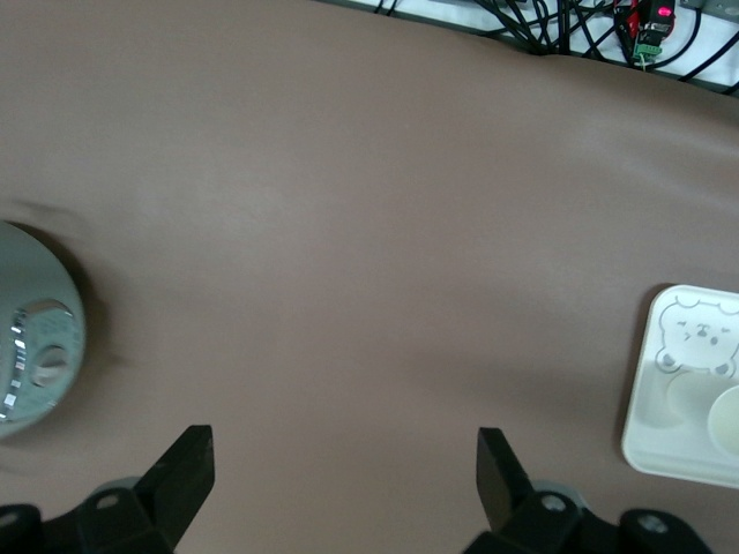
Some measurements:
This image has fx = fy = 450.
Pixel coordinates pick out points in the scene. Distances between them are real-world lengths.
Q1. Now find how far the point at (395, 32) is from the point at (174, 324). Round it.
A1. Roughly 42 centimetres in a straight line.

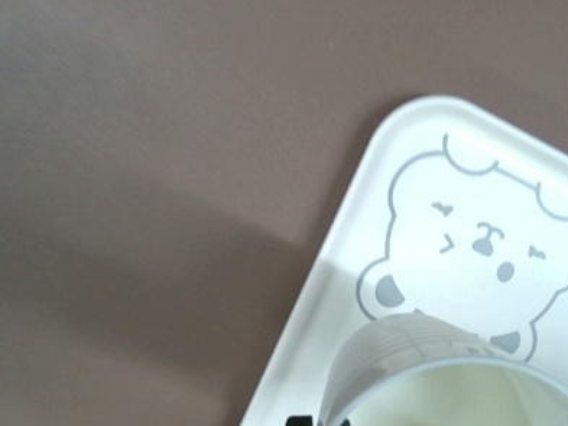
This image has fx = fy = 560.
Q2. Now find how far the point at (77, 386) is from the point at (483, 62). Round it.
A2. Roughly 23 centimetres in a straight line.

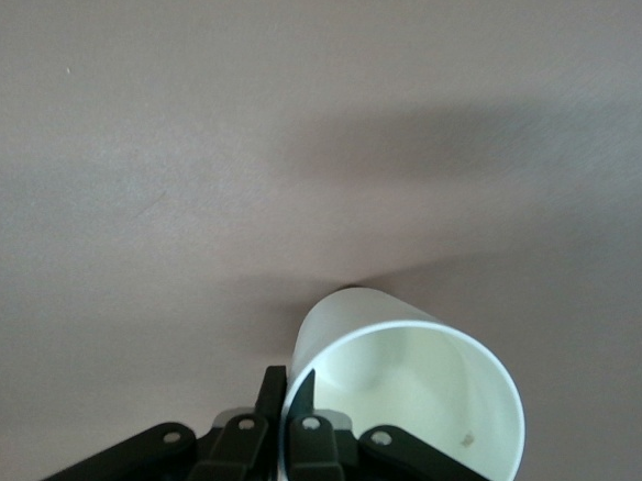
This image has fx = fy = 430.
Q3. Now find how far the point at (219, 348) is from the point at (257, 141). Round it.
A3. Roughly 11 centimetres in a straight line.

